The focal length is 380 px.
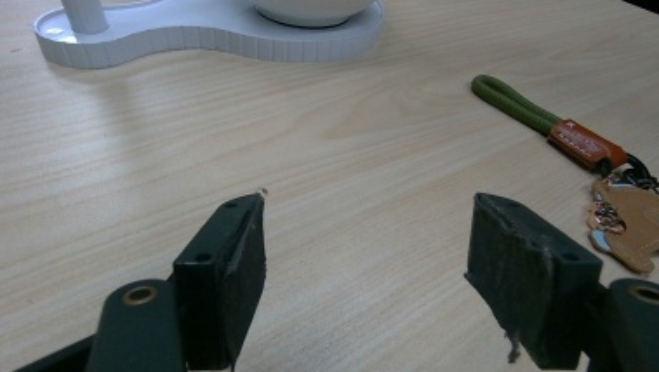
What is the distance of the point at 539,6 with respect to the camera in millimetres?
432

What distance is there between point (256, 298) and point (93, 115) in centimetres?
16.1

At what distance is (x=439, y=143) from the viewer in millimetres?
216

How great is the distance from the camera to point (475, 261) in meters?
0.097

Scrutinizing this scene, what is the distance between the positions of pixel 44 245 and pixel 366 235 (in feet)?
0.403

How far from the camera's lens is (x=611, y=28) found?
0.407 metres

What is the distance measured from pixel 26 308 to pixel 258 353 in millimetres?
77

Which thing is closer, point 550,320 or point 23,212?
point 550,320

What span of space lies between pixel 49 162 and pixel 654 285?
211mm

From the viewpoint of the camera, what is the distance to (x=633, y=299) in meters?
0.059

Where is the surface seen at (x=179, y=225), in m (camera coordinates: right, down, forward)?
(-0.061, 0.016, 0.154)

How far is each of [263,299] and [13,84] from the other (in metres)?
0.190

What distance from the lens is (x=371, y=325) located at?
133 millimetres

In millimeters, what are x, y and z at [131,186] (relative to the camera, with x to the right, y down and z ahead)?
(-86, 0, 165)

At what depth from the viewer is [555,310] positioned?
0.067m

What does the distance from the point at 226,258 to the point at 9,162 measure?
154 mm

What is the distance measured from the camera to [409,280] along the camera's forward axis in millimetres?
148

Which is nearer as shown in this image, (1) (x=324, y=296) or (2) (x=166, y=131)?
(1) (x=324, y=296)

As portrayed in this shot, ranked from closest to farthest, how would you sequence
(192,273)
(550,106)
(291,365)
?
(192,273) → (291,365) → (550,106)

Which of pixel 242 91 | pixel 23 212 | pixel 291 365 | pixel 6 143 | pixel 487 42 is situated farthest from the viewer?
pixel 487 42

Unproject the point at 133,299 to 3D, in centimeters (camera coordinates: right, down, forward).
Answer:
(-3.4, 2.0, 6.5)

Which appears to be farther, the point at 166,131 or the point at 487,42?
the point at 487,42

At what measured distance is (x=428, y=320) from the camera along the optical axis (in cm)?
13.7
